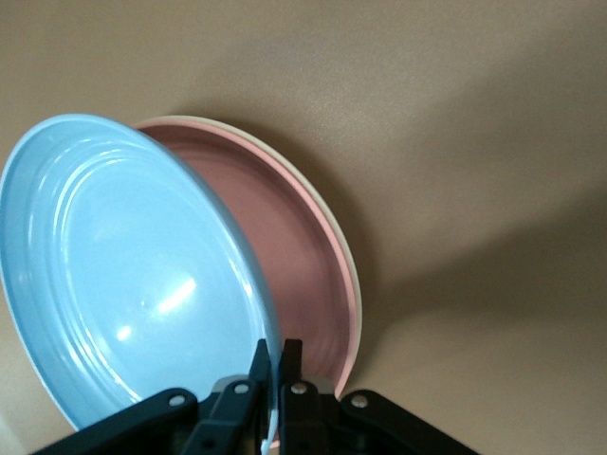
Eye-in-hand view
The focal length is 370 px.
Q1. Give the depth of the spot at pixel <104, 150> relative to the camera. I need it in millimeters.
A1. 164 millimeters

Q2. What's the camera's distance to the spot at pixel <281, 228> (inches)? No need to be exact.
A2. 8 inches

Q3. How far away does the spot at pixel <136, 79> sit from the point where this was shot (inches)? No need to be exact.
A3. 9 inches

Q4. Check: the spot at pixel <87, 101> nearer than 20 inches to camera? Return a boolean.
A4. true

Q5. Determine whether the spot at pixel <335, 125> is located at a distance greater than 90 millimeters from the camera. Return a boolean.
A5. true

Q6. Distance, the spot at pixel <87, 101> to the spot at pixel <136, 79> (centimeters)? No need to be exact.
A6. 4 centimeters

